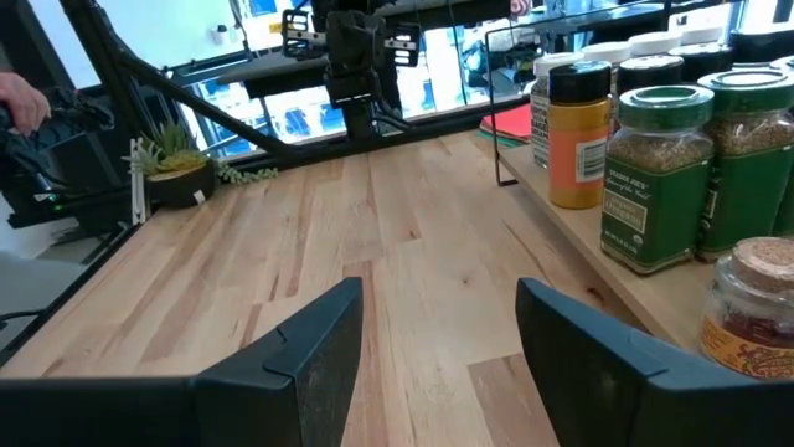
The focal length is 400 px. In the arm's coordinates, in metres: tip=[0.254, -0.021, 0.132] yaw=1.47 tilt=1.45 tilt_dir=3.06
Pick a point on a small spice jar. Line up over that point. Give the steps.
Small spice jar: pixel (660, 153)
Where the gripper would land: below the image
Offset right in the image ~ 0.127 m
Offset up in the image ~ 0.122 m
Image right, in the arm's axes = (cos(yaw), sin(yaw)) = (cos(1.47), sin(1.47)) = (0.101, 0.995)
Image up, in the arm's axes = (-sin(yaw), cos(yaw)) = (-0.995, 0.101)
Move = offset right * image right + offset up * image up = 0.127 * (0.101, 0.995) + 0.122 * (-0.995, 0.101) = (-0.109, 0.139) m
Goal = tip + move = (0.254, -0.021) + (-0.109, 0.139) = (0.145, 0.118) m
Distance to move = sqrt((-0.109)**2 + 0.139**2) = 0.177 m
Already lined up (within 0.02 m)? 0.177 >= 0.02, so no
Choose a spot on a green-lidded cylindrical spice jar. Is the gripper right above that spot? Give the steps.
Green-lidded cylindrical spice jar: pixel (751, 126)
Where the gripper would land: below the image
Offset right in the image ~ 0.174 m
Offset up in the image ~ 0.125 m
Image right, in the arm's axes = (cos(yaw), sin(yaw)) = (cos(1.47), sin(1.47)) = (0.101, 0.995)
Image up, in the arm's axes = (-sin(yaw), cos(yaw)) = (-0.995, 0.101)
Move = offset right * image right + offset up * image up = 0.174 * (0.101, 0.995) + 0.125 * (-0.995, 0.101) = (-0.107, 0.186) m
Goal = tip + move = (0.254, -0.021) + (-0.107, 0.186) = (0.147, 0.165) m
Distance to move = sqrt((-0.107)**2 + 0.186**2) = 0.215 m
Lined up (within 0.02 m)? 0.215 >= 0.02, so no
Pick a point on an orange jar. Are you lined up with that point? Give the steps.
Orange jar: pixel (577, 80)
Where the gripper would land: below the image
Offset right in the image ~ 0.118 m
Offset up in the image ~ 0.221 m
Image right, in the arm's axes = (cos(yaw), sin(yaw)) = (cos(1.47), sin(1.47)) = (0.101, 0.995)
Image up, in the arm's axes = (-sin(yaw), cos(yaw)) = (-0.995, 0.101)
Move = offset right * image right + offset up * image up = 0.118 * (0.101, 0.995) + 0.221 * (-0.995, 0.101) = (-0.208, 0.140) m
Goal = tip + move = (0.254, -0.021) + (-0.208, 0.140) = (0.046, 0.119) m
Distance to move = sqrt((-0.208)**2 + 0.140**2) = 0.251 m
Lined up (within 0.02 m)? 0.251 >= 0.02, so no
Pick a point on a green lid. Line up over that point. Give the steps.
Green lid: pixel (668, 107)
Where the gripper would land: below the image
Offset right in the image ~ 0.126 m
Offset up in the image ~ 0.119 m
Image right, in the arm's axes = (cos(yaw), sin(yaw)) = (cos(1.47), sin(1.47)) = (0.101, 0.995)
Image up, in the arm's axes = (-sin(yaw), cos(yaw)) = (-0.995, 0.101)
Move = offset right * image right + offset up * image up = 0.126 * (0.101, 0.995) + 0.119 * (-0.995, 0.101) = (-0.106, 0.137) m
Goal = tip + move = (0.254, -0.021) + (-0.106, 0.137) = (0.148, 0.116) m
Distance to move = sqrt((-0.106)**2 + 0.137**2) = 0.173 m
Already lined up (within 0.02 m)? 0.173 >= 0.02, so no
